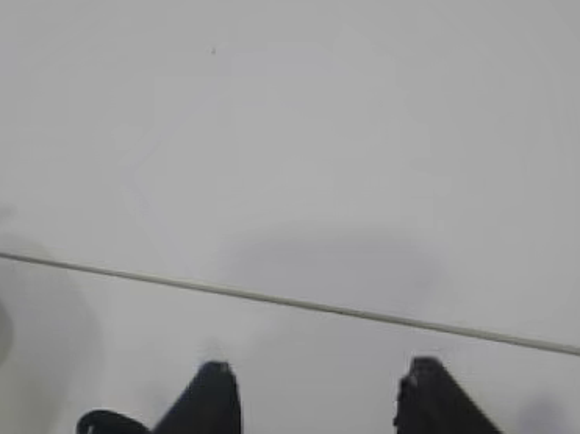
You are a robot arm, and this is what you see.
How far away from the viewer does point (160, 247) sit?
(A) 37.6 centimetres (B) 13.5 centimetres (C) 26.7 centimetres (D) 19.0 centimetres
(A)

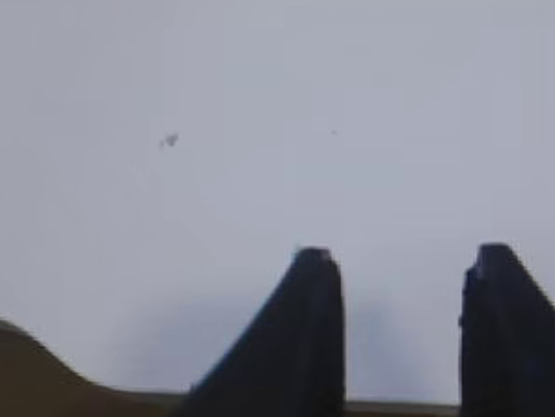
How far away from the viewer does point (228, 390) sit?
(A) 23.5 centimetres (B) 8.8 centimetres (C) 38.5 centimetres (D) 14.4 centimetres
(B)

